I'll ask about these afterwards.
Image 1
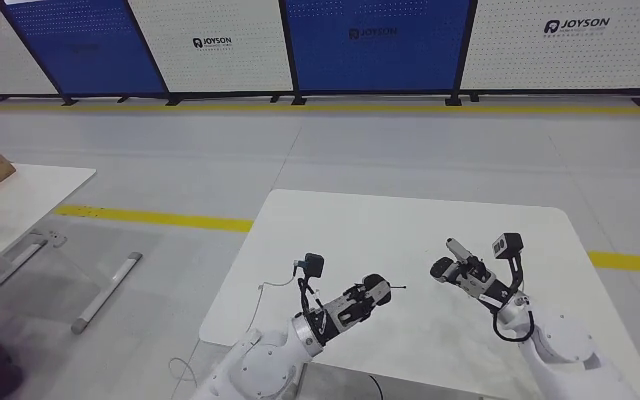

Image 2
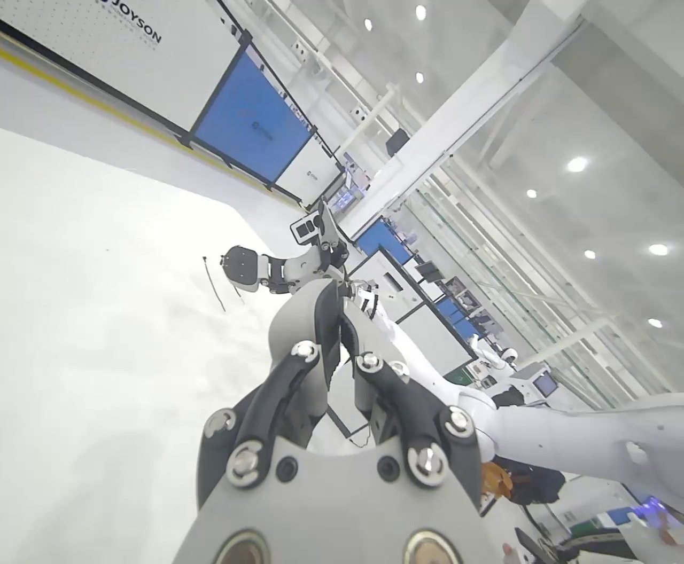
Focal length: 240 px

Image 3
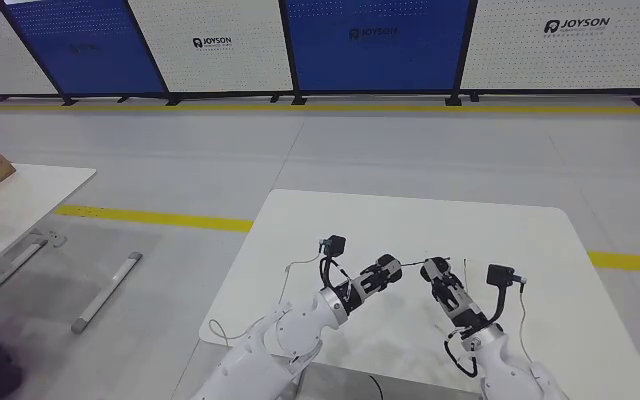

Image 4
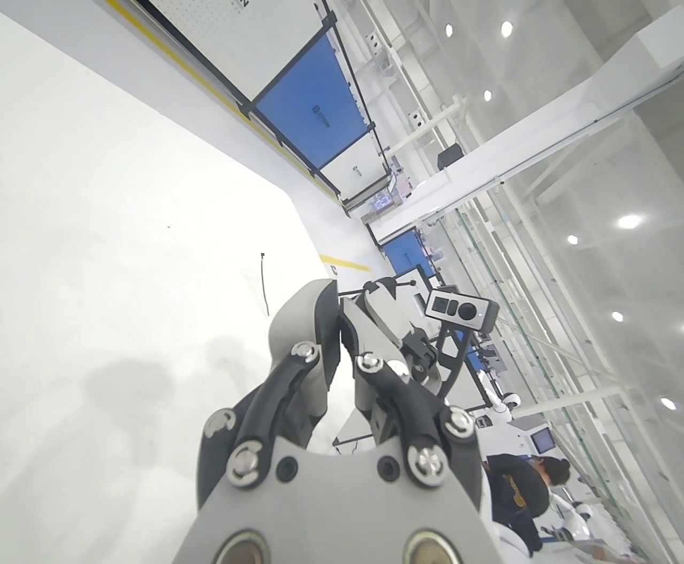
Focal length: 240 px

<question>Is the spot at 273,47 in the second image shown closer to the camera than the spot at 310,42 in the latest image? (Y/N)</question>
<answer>N</answer>
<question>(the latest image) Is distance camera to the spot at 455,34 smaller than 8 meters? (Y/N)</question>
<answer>Y</answer>
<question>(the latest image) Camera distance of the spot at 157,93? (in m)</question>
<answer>1.10</answer>
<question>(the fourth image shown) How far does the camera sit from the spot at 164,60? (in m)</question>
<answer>1.24</answer>
